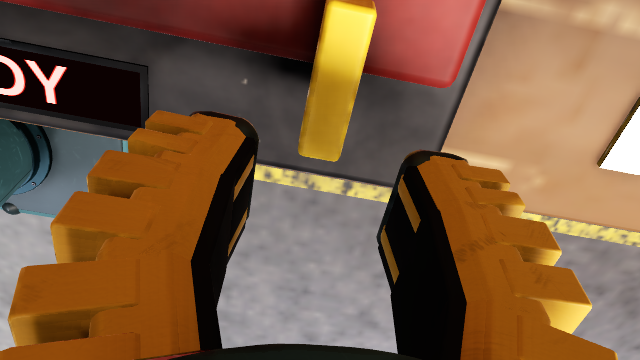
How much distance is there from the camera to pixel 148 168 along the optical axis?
0.090m

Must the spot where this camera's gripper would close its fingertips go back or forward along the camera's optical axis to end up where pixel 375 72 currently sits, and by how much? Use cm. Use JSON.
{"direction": "forward", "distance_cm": 3.2}

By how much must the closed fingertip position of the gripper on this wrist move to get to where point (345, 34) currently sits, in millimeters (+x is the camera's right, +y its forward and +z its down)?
(7, 11, -47)

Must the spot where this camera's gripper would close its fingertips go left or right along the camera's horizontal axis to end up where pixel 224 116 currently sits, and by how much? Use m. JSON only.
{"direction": "left", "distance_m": 0.023}

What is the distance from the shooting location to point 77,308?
0.063 m

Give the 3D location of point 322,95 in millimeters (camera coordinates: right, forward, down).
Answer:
(1, 139, -25)

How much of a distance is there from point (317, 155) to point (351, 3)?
0.048 m

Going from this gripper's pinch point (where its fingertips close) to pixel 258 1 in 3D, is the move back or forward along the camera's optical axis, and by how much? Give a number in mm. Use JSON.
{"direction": "forward", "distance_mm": 19}

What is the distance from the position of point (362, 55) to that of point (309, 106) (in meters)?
0.022

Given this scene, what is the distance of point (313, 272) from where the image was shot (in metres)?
1.542

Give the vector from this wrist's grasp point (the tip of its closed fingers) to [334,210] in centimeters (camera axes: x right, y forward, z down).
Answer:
(4.2, 127.3, 8.3)

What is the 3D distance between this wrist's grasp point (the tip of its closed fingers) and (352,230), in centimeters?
132.7

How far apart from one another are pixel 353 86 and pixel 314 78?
0.038 feet

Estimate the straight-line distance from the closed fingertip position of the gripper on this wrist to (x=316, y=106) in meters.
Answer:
0.037

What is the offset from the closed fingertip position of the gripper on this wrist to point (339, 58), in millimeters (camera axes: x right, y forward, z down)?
(5, 15, -41)

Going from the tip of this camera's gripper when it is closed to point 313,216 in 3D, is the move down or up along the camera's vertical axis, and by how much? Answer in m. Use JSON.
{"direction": "down", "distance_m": 0.102}

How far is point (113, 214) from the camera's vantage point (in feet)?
0.256

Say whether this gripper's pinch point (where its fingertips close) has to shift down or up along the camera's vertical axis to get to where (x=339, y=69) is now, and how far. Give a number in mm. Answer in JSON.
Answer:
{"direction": "up", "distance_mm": 39}

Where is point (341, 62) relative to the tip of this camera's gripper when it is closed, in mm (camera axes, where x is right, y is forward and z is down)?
(6, 15, -40)

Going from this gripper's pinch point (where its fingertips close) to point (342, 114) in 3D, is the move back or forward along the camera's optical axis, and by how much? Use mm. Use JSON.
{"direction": "forward", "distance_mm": 25}
